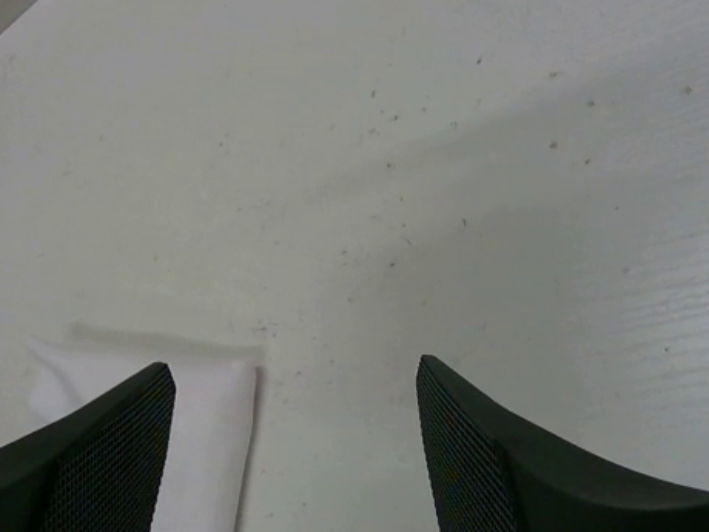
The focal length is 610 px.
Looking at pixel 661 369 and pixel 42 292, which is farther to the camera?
pixel 42 292

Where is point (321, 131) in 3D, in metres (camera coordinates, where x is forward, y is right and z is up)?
(0.304, -0.017, 0.066)

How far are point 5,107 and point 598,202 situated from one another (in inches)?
20.92

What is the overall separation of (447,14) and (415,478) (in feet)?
0.658

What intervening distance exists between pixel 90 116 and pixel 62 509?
1.375 ft

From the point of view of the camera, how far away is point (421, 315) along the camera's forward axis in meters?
0.247

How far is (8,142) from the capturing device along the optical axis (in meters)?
0.517

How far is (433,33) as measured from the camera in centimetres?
28.1

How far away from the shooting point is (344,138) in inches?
11.59

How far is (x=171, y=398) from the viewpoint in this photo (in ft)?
0.474

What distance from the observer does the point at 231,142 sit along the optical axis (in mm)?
341

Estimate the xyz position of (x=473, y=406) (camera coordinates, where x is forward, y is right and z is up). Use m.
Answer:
(0.110, 0.021, -0.025)

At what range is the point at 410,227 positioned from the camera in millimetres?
261

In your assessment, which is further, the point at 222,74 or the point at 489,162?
the point at 222,74

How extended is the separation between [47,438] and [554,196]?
0.191m

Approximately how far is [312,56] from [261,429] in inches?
7.57

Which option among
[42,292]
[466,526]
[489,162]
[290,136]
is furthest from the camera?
[42,292]

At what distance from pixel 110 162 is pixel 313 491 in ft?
0.903

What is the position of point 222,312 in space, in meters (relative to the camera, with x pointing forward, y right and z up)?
(0.311, -0.069, -0.024)

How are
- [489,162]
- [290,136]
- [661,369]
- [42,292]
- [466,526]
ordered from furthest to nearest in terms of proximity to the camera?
1. [42,292]
2. [290,136]
3. [489,162]
4. [661,369]
5. [466,526]

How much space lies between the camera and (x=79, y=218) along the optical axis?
1.367 ft

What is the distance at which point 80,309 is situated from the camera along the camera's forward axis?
0.388 meters

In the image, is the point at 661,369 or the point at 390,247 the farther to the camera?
the point at 390,247
